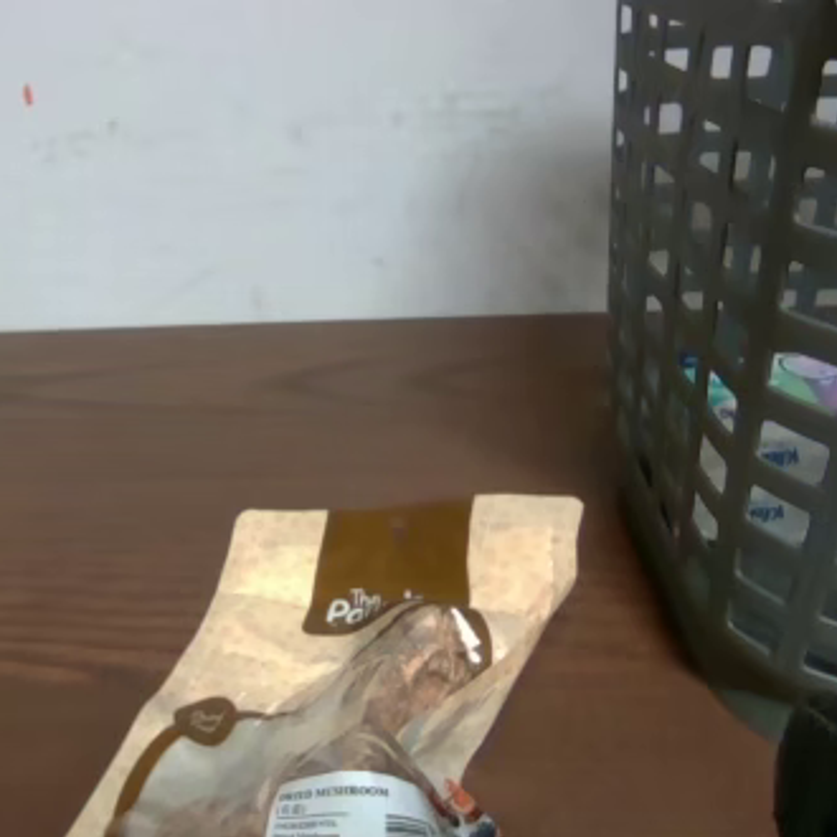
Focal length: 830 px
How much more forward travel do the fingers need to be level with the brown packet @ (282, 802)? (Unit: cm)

approximately 8.7 centimetres

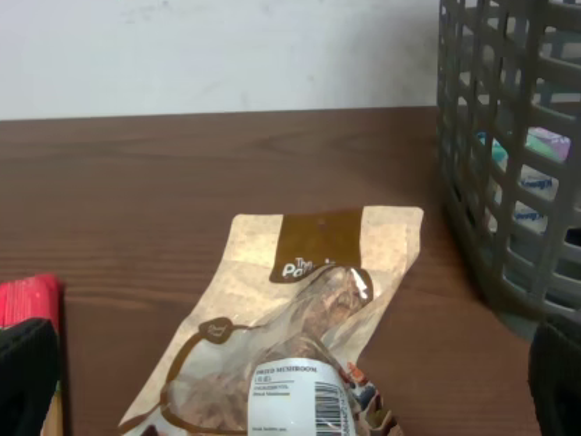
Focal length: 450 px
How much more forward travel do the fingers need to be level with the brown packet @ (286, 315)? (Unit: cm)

approximately 15.1 centimetres

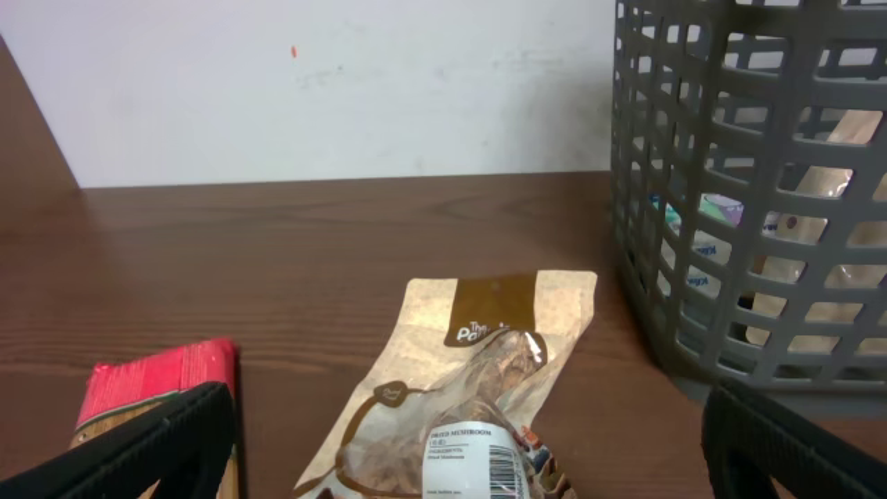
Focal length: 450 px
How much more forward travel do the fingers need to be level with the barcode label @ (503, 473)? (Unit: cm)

approximately 6.7 centimetres

